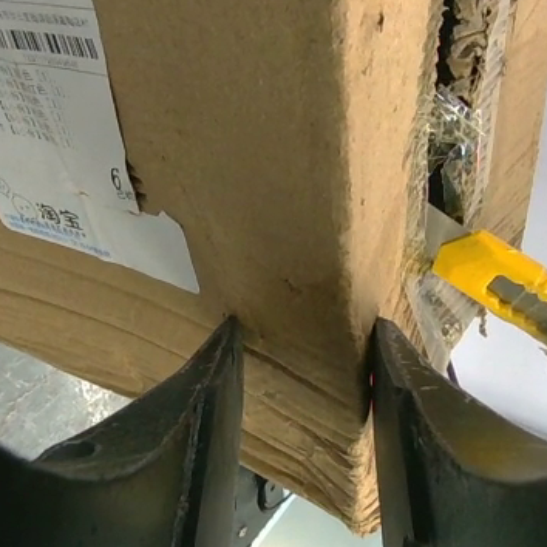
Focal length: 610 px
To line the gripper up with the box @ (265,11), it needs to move 0.5 centimetres to the left.
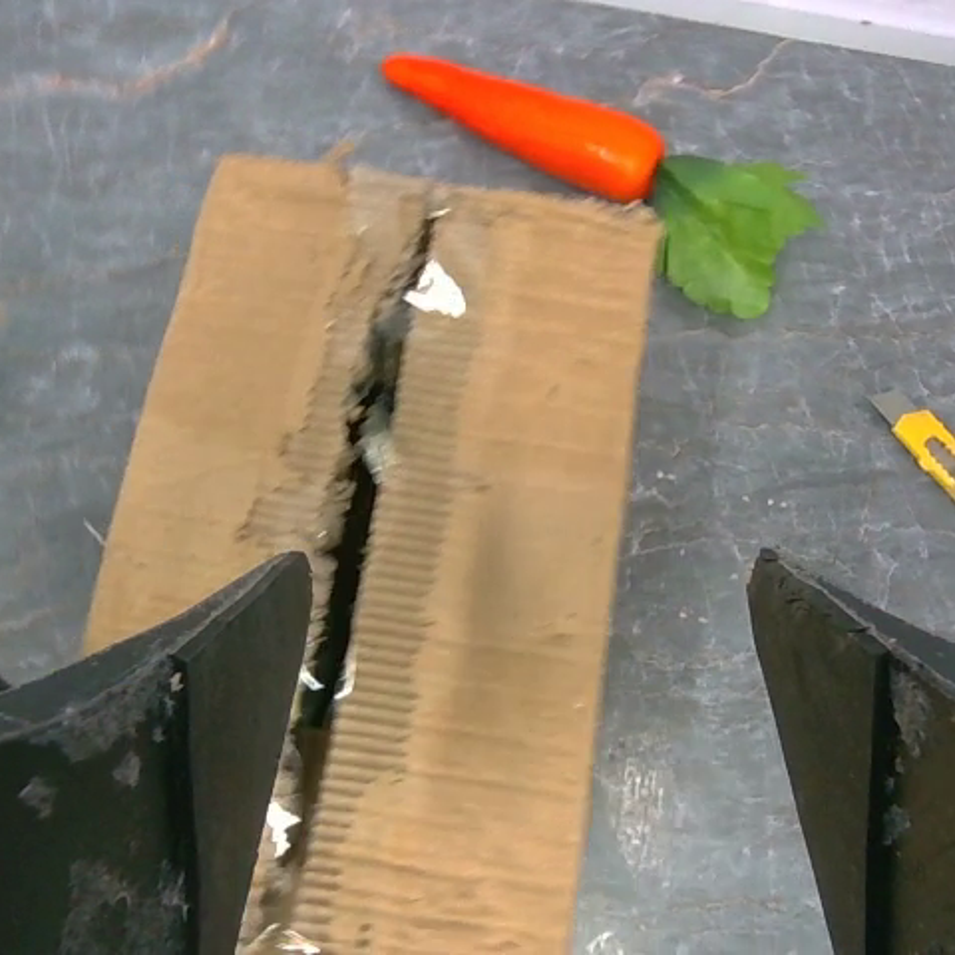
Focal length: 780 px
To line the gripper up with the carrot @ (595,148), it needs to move 3.5 centimetres to the right.
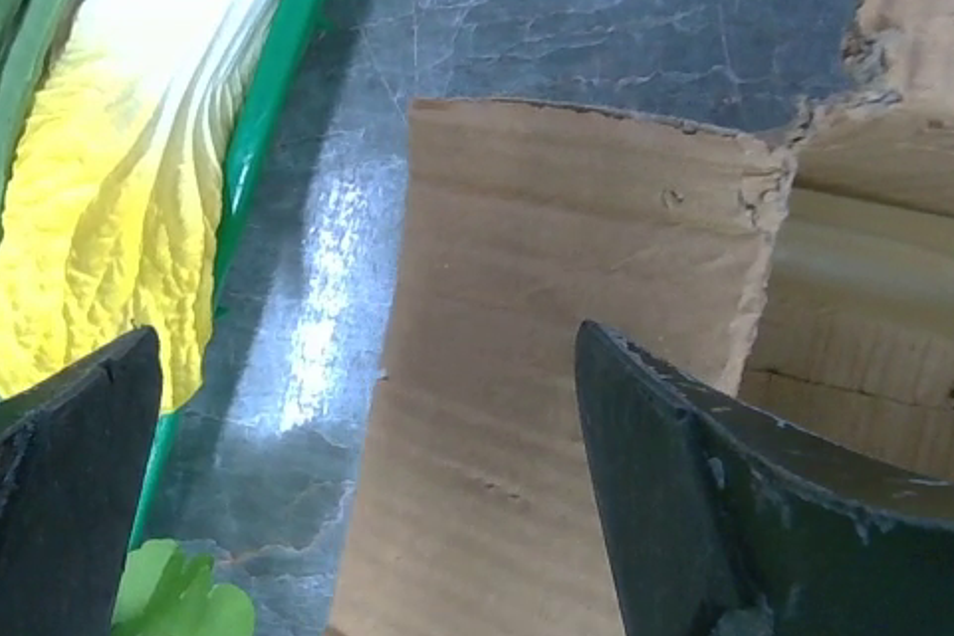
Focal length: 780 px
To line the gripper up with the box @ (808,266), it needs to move 17.5 centimetres to the right.
